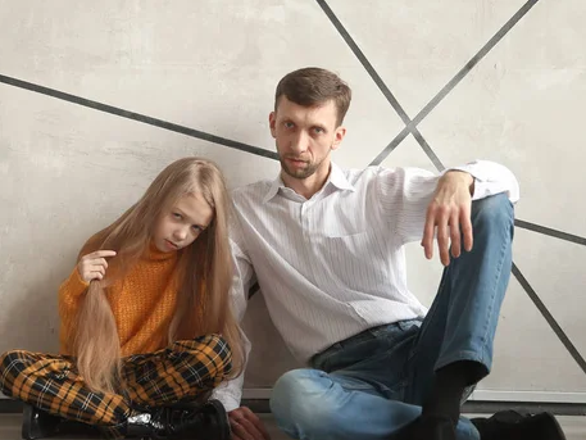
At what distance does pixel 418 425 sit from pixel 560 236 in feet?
3.17

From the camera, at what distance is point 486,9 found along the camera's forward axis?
7.80 ft

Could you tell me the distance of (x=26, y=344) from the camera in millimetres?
2329

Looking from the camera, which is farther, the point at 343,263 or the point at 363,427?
the point at 343,263

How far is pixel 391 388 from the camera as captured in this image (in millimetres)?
1898

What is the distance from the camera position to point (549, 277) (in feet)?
7.80

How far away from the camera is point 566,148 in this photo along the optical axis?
7.83 ft

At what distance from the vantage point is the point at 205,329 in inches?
83.2

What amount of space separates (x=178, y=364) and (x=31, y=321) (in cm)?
57

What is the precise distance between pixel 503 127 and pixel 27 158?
1.36 meters

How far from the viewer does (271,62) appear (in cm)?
237

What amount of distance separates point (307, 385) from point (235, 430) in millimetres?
358

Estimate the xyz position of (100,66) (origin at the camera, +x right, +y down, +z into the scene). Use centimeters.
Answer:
(-54, -44, 236)

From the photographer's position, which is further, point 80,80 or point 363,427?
point 80,80

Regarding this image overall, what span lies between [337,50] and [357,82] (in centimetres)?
11

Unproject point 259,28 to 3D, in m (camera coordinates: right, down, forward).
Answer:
(-0.10, -0.55, 2.37)

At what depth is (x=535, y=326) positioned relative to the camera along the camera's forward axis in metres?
2.37

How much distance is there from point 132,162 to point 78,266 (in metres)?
0.42

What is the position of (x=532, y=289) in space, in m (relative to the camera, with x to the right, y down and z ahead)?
(0.70, 0.20, 2.38)

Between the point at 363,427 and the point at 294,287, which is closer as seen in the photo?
the point at 363,427

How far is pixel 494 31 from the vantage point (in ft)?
7.79
